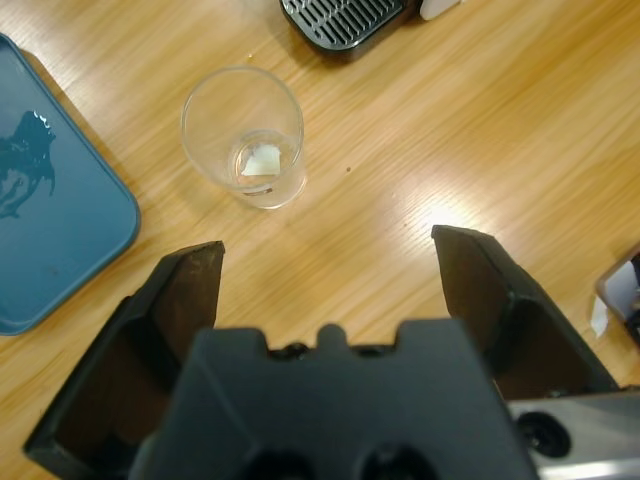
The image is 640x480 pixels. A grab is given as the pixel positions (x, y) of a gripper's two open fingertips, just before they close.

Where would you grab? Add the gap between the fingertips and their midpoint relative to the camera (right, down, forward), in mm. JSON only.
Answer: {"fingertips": [[189, 174], [303, 101]], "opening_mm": 90, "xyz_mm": [-53, -81, 198]}

